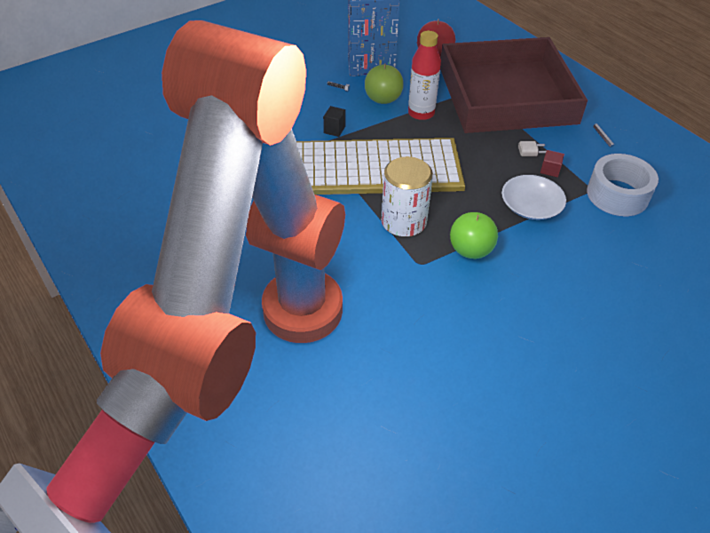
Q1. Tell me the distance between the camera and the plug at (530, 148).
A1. 1215mm

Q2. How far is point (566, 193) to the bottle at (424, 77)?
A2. 324mm

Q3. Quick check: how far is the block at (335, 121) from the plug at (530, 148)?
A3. 353mm

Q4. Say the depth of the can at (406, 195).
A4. 1017mm

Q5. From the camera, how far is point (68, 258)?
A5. 1053mm

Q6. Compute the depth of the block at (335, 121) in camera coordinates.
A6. 1227mm

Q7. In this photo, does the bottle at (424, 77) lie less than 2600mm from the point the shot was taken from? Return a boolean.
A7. true

